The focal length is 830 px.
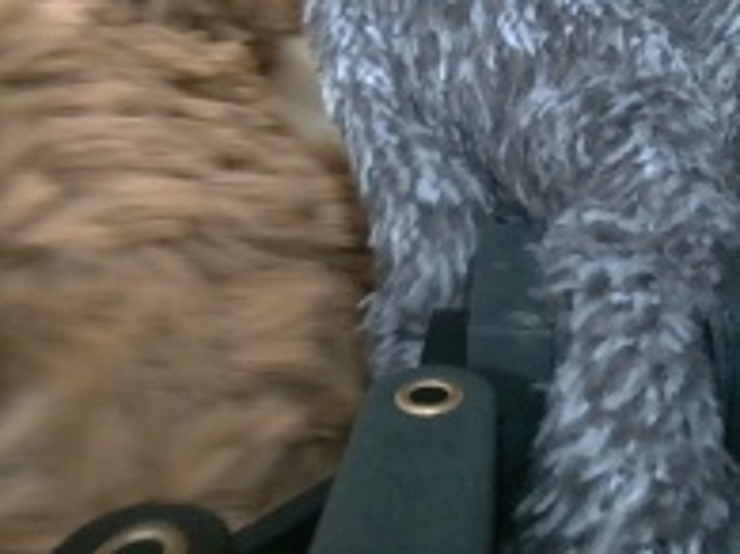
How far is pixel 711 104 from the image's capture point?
0.097 metres

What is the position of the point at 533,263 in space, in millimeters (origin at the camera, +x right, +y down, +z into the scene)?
(17, -1, 86)

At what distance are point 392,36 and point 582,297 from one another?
0.054 m

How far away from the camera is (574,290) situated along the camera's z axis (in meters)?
0.079

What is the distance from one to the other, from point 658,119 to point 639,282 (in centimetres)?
2.2

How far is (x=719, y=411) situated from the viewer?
73 millimetres

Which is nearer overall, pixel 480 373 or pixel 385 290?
pixel 480 373

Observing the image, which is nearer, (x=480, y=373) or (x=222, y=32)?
(x=480, y=373)

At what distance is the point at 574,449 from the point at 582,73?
0.153ft

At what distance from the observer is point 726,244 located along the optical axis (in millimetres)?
83

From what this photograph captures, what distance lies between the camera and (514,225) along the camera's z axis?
0.307 ft

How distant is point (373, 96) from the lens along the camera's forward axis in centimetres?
11.2

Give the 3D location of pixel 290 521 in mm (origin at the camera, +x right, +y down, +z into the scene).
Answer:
(-6, 20, 73)

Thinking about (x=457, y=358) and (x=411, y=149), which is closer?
(x=457, y=358)

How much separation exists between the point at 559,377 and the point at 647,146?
2.9 cm

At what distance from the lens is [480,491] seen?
0.201 feet

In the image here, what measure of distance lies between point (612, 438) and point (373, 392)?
2.1 cm

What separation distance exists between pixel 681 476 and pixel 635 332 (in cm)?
1.4

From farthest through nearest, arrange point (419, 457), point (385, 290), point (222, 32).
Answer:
point (222, 32) > point (385, 290) > point (419, 457)

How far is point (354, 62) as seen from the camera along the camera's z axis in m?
0.114

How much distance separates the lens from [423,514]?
60mm

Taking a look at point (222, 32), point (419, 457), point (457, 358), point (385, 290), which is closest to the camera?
point (419, 457)

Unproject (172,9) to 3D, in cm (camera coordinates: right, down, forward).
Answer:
(-3.2, -4.5, 14.2)
